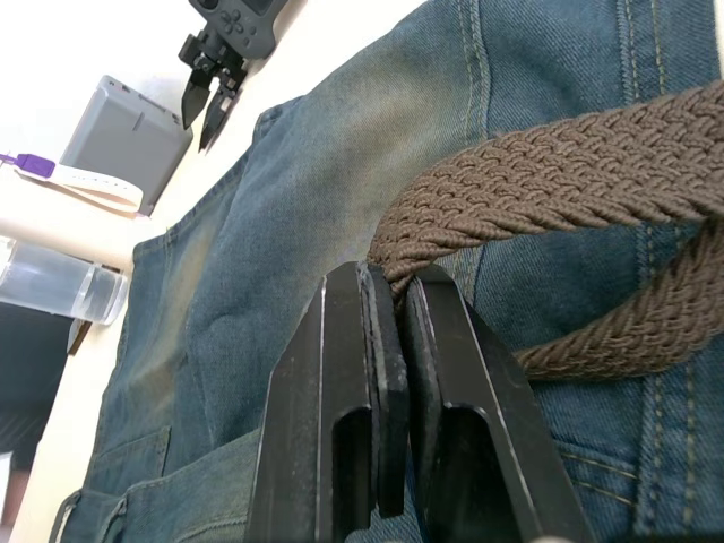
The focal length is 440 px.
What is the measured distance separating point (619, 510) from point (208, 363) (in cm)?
18.9

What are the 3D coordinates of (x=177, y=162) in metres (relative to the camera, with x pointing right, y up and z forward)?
(-0.248, 0.143, 0.605)

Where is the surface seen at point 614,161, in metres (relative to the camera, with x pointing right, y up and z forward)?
(0.042, 0.017, 0.071)

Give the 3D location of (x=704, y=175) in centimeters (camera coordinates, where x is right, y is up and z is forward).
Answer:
(5.3, 1.4, 6.6)

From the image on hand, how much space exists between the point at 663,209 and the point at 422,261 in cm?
3.7

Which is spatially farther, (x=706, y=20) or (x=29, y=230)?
(x=29, y=230)

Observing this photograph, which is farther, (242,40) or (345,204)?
(242,40)

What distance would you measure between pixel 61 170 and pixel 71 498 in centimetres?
32.4

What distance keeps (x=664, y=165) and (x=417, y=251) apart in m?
0.041

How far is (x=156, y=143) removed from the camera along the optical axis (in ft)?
1.924

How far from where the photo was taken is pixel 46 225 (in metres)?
0.456

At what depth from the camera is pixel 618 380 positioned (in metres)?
0.088

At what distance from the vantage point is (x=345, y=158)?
213 millimetres

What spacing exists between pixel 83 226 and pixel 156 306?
152 millimetres

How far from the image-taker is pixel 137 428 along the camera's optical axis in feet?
1.069

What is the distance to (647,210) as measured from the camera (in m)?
0.067

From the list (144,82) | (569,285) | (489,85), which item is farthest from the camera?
(144,82)

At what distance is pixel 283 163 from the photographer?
245 mm

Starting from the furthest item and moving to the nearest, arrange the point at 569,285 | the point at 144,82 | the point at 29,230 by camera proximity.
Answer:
the point at 144,82 > the point at 29,230 > the point at 569,285

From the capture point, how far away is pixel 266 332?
0.682ft

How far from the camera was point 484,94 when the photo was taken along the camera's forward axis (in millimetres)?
162

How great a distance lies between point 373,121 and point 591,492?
6.72 inches

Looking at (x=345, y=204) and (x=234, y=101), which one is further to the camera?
(x=234, y=101)
